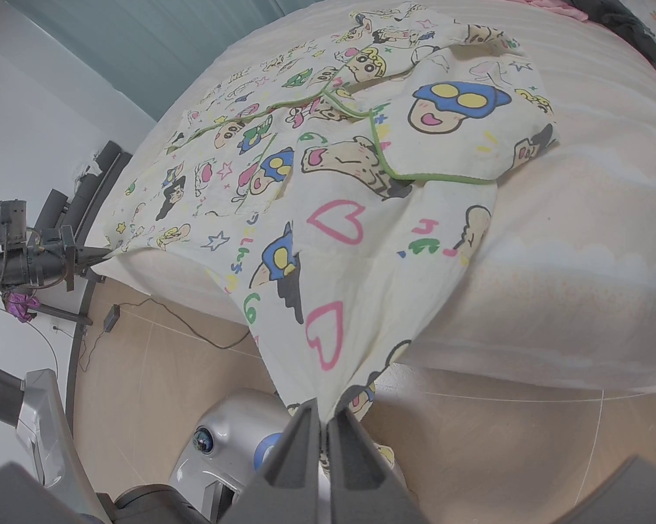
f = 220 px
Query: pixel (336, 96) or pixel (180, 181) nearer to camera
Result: Pixel (336, 96)
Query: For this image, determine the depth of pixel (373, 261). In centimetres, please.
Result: 9.6 cm
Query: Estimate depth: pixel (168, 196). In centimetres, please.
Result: 24.3 cm
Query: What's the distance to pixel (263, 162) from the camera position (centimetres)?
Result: 17.8 cm
